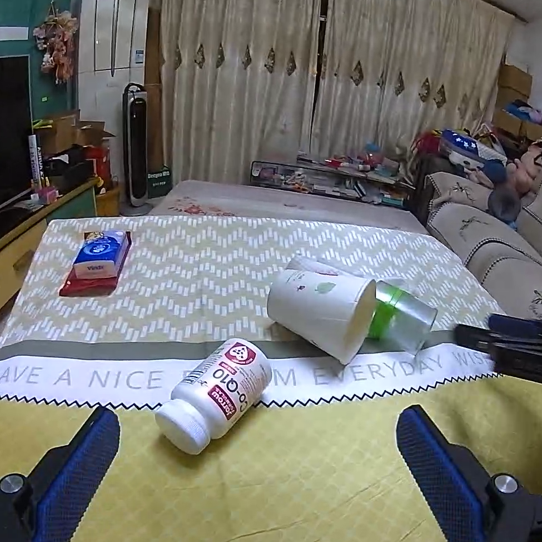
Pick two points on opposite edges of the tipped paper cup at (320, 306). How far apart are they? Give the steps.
Actual size ~ 6.8 cm
Edge pixels: (301, 337), (343, 273)
Size in the image = sqrt((343 - 301)**2 + (337 - 273)**2) = 77 px
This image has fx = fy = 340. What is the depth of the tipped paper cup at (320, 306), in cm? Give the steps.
Depth = focal length * actual size / size in the image = 340 * 6.8 / 77 = 30.0 cm
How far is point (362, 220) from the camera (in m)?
2.04
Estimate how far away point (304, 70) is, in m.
2.19
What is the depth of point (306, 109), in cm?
242.0
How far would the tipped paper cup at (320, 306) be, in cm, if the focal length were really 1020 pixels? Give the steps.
Depth = focal length * actual size / size in the image = 1020 * 6.8 / 77 = 90.1 cm
